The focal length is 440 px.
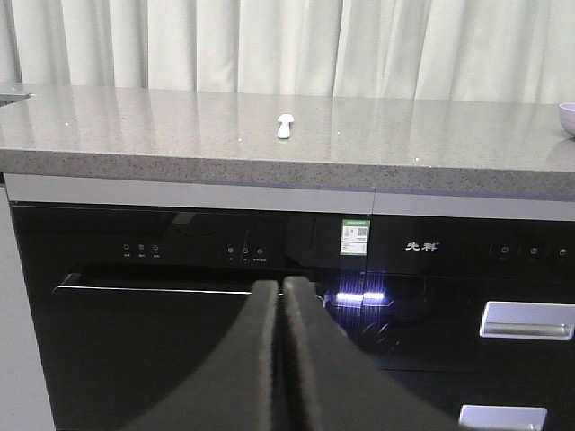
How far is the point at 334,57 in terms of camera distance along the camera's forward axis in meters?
1.234

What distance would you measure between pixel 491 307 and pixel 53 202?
75.1cm

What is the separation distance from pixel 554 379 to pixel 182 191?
2.482 ft

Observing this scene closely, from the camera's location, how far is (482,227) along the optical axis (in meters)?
0.723

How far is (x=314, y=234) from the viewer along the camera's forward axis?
29.04 inches

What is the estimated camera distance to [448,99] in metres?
1.258

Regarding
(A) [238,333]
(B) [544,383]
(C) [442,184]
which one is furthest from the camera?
(B) [544,383]

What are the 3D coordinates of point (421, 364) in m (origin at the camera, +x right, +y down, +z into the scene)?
(0.267, 0.306, 0.830)

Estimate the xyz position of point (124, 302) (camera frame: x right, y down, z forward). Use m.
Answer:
(-0.261, 0.181, 0.779)

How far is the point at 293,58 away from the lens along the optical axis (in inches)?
48.84

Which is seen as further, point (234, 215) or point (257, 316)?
point (234, 215)

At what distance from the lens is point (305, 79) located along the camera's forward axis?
125.5 centimetres

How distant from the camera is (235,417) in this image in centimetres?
6.1

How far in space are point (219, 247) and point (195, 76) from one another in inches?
26.97

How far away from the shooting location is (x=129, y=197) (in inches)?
28.28

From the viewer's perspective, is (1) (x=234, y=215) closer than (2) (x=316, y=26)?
Yes

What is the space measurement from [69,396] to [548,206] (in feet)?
2.997

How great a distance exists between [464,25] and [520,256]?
0.725 metres

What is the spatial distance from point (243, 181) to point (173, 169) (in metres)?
0.108

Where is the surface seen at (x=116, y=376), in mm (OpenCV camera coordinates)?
(-299, 337, 851)

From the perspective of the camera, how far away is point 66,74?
4.337 feet

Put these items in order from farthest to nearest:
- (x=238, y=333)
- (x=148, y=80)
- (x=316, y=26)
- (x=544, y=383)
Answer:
(x=148, y=80) > (x=316, y=26) > (x=544, y=383) > (x=238, y=333)

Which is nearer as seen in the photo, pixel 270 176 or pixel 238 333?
pixel 238 333
